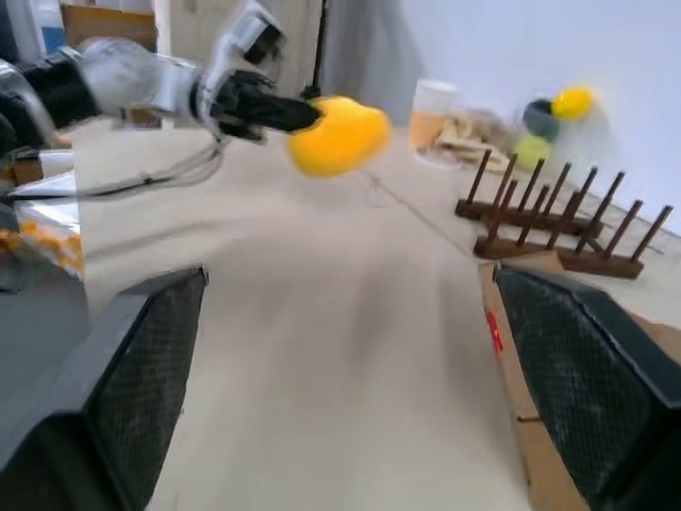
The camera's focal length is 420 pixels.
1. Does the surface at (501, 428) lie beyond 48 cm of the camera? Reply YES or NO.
NO
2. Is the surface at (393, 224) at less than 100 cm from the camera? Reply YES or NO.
YES
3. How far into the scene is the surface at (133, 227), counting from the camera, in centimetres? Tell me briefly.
I'd estimate 43.8 cm.
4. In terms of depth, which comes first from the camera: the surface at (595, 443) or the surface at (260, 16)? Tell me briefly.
The surface at (595, 443) is closest.
